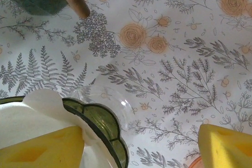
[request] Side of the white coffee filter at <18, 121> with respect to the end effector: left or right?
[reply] Left
